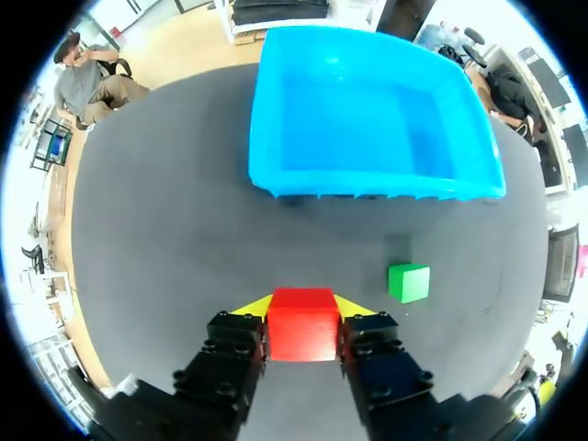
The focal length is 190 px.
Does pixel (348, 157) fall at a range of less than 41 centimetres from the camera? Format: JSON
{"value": true}
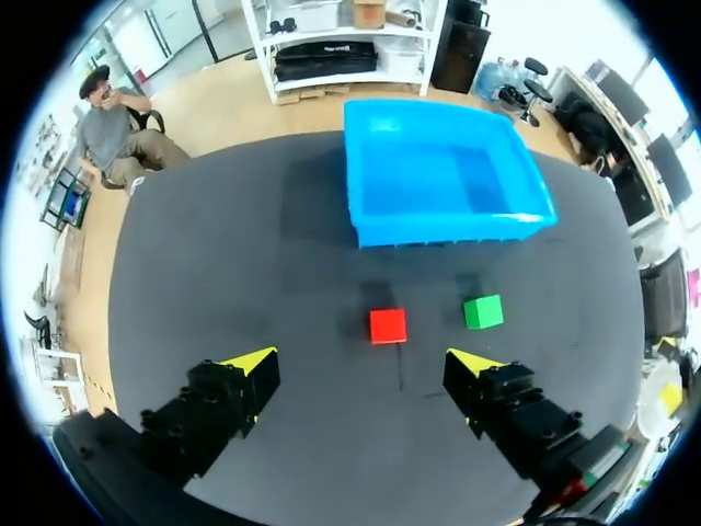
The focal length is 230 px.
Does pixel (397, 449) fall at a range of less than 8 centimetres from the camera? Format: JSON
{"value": false}
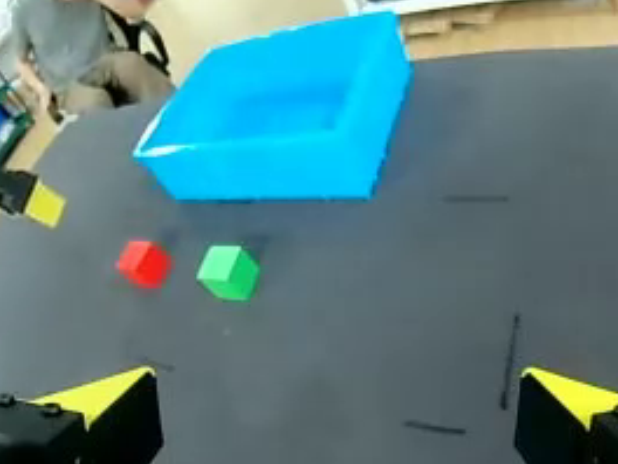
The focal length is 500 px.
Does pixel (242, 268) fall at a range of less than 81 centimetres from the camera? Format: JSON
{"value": true}
